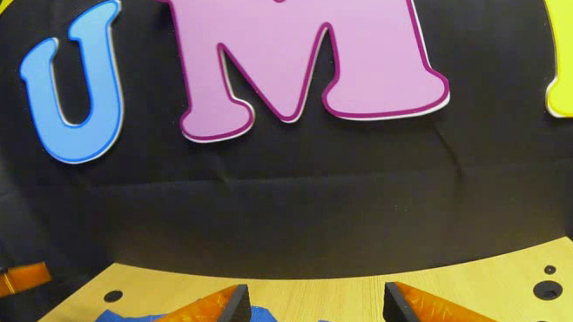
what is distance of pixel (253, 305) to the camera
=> 423 millimetres
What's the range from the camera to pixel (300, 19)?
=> 295 millimetres
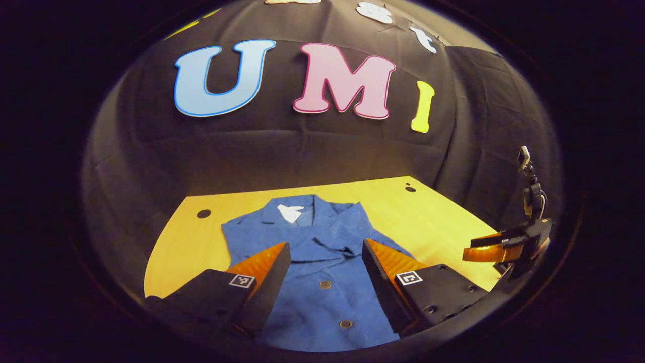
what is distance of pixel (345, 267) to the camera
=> 293 millimetres
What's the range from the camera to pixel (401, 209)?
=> 527 millimetres
